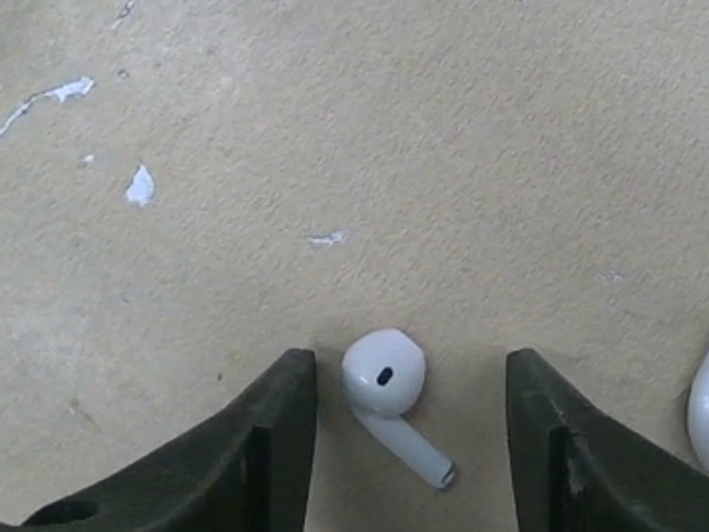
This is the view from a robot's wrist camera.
What's the depth to point (387, 236)? In cm, please.
roughly 15.0 centimetres
Tell me the distance between point (315, 108) and point (387, 236). In cm, please.
roughly 2.7 centimetres
Given point (297, 479) and point (315, 108), return the one farther from the camera.
point (315, 108)
